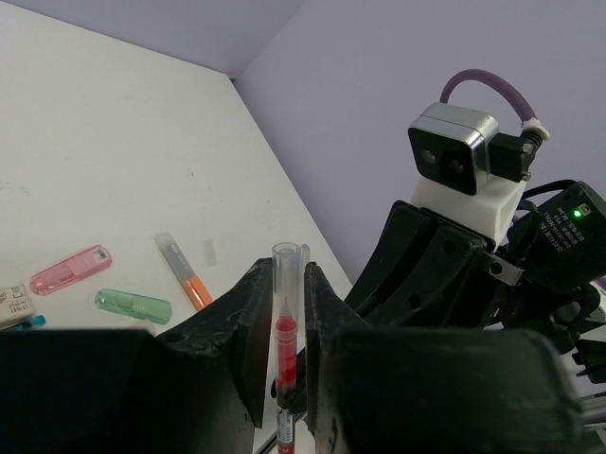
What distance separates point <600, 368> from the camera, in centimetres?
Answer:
43.3 centimetres.
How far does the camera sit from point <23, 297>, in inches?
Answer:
13.0 inches.
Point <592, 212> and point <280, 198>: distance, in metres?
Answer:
0.607 metres.
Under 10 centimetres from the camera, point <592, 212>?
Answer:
No.
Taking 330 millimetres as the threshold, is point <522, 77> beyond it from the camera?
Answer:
Yes.
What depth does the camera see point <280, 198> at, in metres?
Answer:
0.786 metres.
